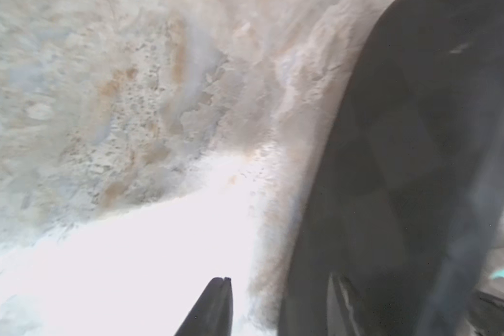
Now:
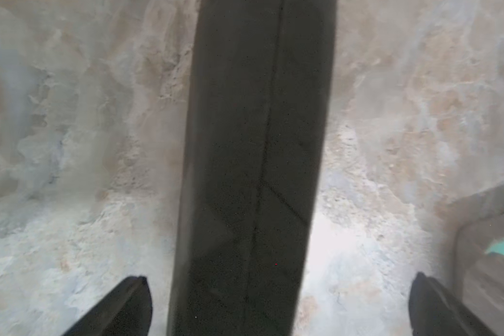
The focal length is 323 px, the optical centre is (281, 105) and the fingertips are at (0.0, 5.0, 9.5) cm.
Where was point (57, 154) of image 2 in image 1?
[210, 132]
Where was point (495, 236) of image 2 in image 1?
[496, 265]
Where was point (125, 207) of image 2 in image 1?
[248, 193]
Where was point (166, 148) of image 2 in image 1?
[294, 146]
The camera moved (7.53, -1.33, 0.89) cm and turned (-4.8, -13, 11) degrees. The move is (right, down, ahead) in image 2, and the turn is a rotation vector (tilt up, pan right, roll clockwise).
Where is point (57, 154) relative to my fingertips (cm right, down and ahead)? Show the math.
Match in image 1: (210, 132)
Lens distortion: small
With the camera's turn undone = (210, 132) rotated by (4.8, 13, -11) degrees = (288, 110)
Shift in x = 288 - 57 = 231 px
Pixels from centre = 288 - 281 = 7 px
Depth = (focal length × move right - pixels from centre × move ahead) / shift = (323 × 7.53 - 7 × 0.89) / 231 = (2432.19 - 6.23) / 231 = 2425.96 / 231 = 10.5 cm
Right of the camera = (x - centre x) × depth / focal length = (57 - 281) × 10.5 / 323 = -7.3 cm
Down from the camera = (y - centre y) × depth / focal length = (154 - 105) × 10.5 / 323 = 1.6 cm
From the fingertips = (right, down, depth) - fingertips = (-7.3, 1.6, 10.5) - (0.0, 5.0, 9.5) = (-7.3, -3.4, 1.0) cm
Between the fingers? no
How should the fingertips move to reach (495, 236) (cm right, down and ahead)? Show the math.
Match in image 1: (496, 265)
Lens distortion: small
With the camera's turn undone = (496, 265) rotated by (4.8, 13, -11) degrees = (643, 205)
Shift in x = 643 - 495 = 148 px
Pixels from centre = 643 - 281 = 362 px
Depth = (focal length × move right - pixels from centre × move ahead) / shift = (323 × 7.53 - 362 × 0.89) / 148 = (2432.19 - 322.18) / 148 = 2110.01 / 148 = 14.3 cm
Right of the camera ≈ 9.6 cm
Down from the camera ≈ 5.4 cm
From the fingertips = (right, down, depth) - fingertips = (9.6, 5.4, 14.3) - (0.0, 5.0, 9.5) = (9.6, 0.4, 4.8) cm
Between the fingers? no
